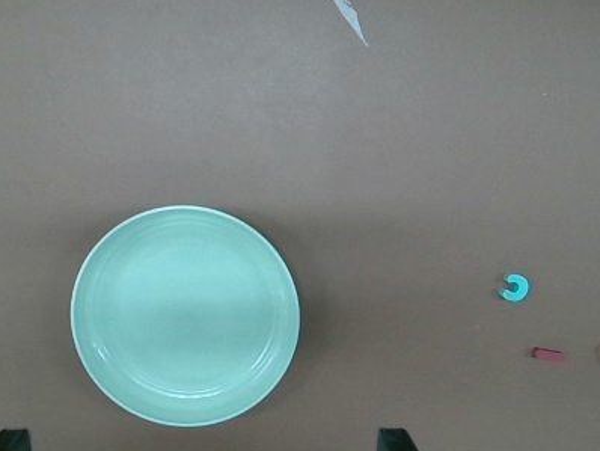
forward reach from the jaw tips to the green plate located at (186, 300) (centimetres)	36
the green plate located at (186, 300) left/right of gripper	left
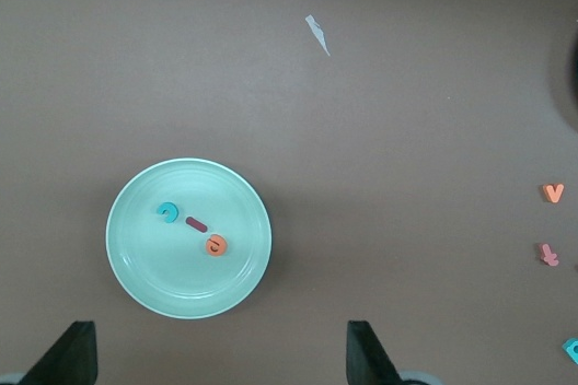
forward reach from the jaw tips to the green plate located at (162, 263) (centimetres)	36
the green plate located at (162, 263) left/right of gripper	left
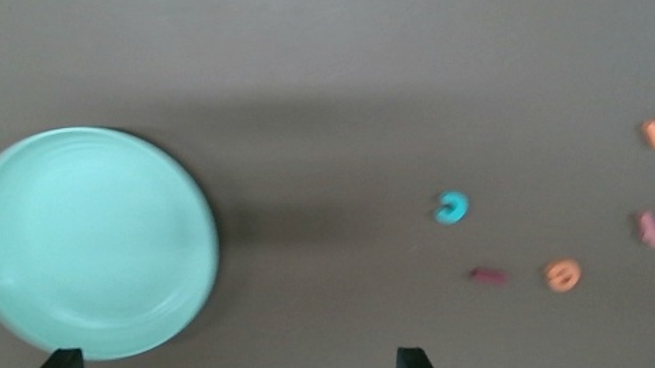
forward reach from the jaw tips to the green plate located at (90, 248) (centimetres)	27
the green plate located at (90, 248) left/right of gripper	left
